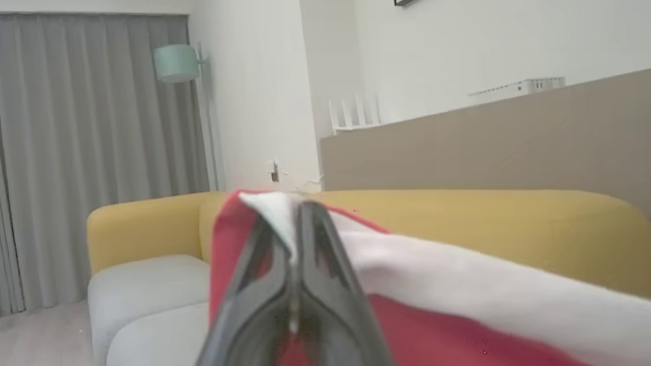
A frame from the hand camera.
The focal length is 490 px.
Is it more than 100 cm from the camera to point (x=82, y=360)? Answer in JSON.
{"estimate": true}
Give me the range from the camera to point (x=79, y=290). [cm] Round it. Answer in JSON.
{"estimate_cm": 337}
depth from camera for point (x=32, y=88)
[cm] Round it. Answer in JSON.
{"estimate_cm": 328}
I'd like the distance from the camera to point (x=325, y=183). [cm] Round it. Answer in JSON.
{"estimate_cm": 209}
